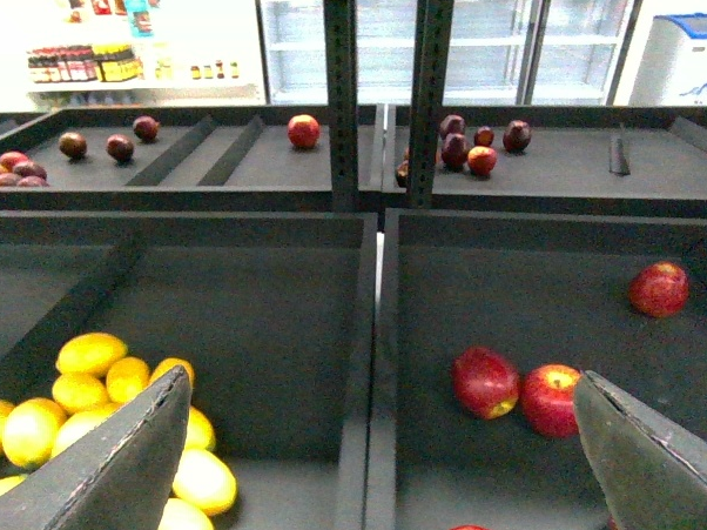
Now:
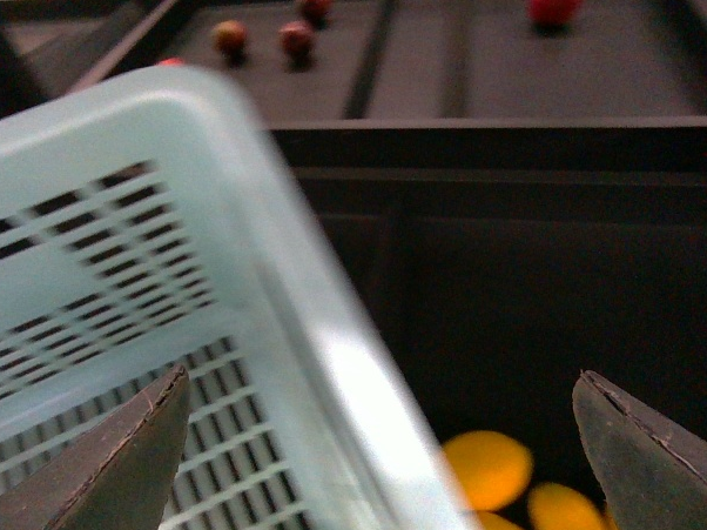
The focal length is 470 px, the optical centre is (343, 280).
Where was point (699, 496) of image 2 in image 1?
on the gripper
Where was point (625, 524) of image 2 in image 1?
on the gripper
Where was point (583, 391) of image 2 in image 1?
on the gripper
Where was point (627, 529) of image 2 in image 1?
on the gripper
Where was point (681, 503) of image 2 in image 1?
on the gripper
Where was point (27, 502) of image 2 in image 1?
on the gripper
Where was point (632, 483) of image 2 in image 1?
on the gripper
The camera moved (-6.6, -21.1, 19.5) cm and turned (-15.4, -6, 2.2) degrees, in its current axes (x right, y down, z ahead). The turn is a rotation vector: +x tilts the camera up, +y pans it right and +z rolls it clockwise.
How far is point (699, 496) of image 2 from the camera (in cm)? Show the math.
Same point in image 1: it moves with the camera, so can't triangulate
Depth by eye ≈ 6.9 cm
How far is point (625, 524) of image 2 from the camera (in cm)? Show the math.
Same point in image 1: it moves with the camera, so can't triangulate
Depth by eye ≈ 8.5 cm
